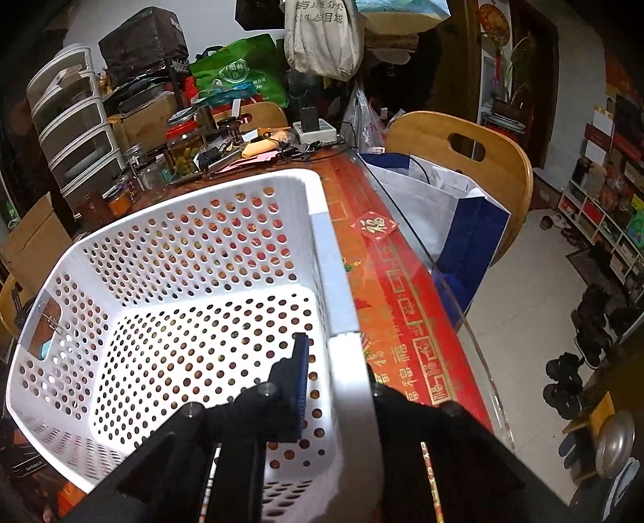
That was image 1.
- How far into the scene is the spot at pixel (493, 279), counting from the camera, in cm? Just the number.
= 116.7
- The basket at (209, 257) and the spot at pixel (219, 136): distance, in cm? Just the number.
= 49.1
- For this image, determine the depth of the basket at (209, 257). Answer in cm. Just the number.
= 22.3
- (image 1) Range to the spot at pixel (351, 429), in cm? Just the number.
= 6.4
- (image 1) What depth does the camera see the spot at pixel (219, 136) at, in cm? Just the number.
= 53.3
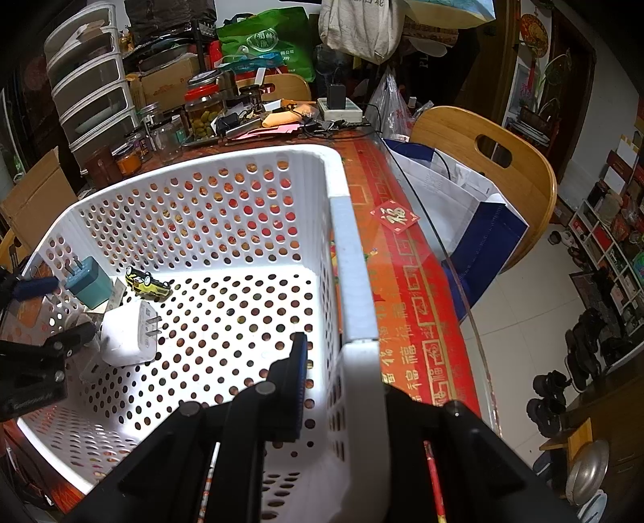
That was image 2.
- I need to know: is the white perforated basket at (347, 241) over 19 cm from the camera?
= Nope.
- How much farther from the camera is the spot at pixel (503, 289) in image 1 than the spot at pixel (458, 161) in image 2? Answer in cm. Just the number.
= 66.8
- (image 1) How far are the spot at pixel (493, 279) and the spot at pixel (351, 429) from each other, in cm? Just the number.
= 147.4
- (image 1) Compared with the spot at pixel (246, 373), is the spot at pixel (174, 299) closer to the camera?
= Nope.
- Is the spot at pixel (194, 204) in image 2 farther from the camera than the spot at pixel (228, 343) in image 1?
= Nope.
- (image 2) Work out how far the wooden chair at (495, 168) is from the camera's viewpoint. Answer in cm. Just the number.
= 38.7
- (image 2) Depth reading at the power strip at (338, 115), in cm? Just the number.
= 50.6
